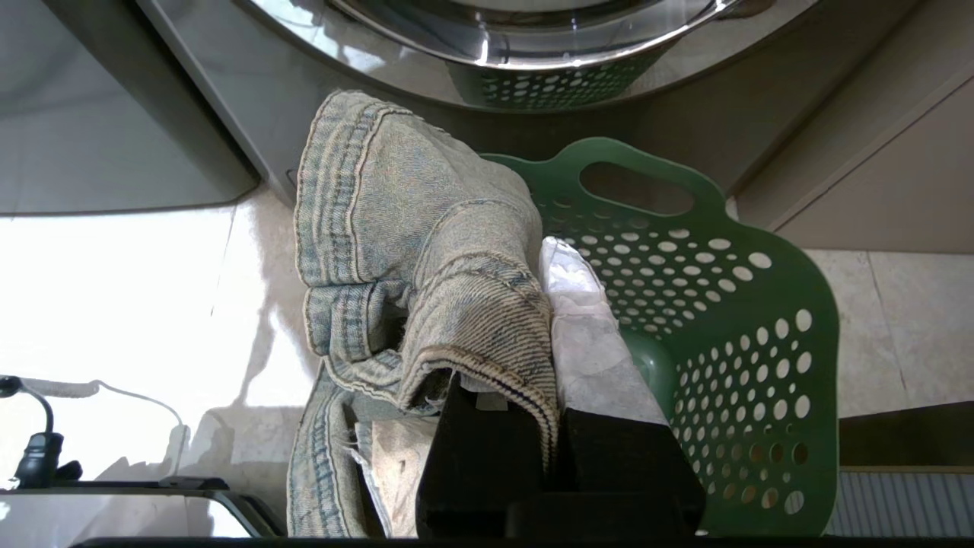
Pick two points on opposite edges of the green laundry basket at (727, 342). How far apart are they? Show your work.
Actual size ≈ 32.2 cm
Opposite edges: (607, 137), (829, 517)
Size in the image = √((829 - 607)² + (517 - 137)²) = 440 px
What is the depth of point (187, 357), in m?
0.674
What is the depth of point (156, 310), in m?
0.699
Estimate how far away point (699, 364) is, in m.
0.603
